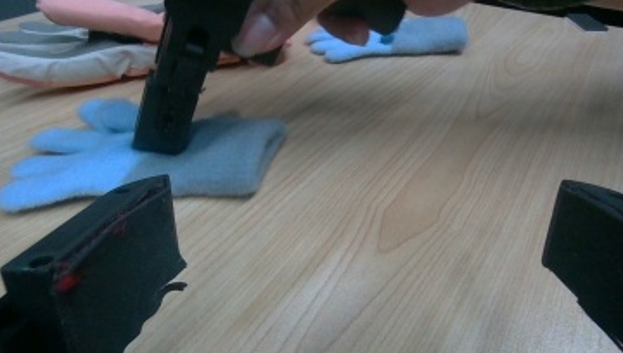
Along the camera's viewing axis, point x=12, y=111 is 25.7 cm out.
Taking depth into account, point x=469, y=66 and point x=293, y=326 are 25.1 cm apart.
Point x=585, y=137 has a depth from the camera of 21.5 cm.
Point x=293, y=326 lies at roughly 13.3 cm from the camera.
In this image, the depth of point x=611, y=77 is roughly 27.4 cm.
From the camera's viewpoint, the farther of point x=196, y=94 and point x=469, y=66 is point x=469, y=66.
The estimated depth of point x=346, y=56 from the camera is 30.2 cm.
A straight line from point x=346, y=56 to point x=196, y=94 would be 16.1 cm long.
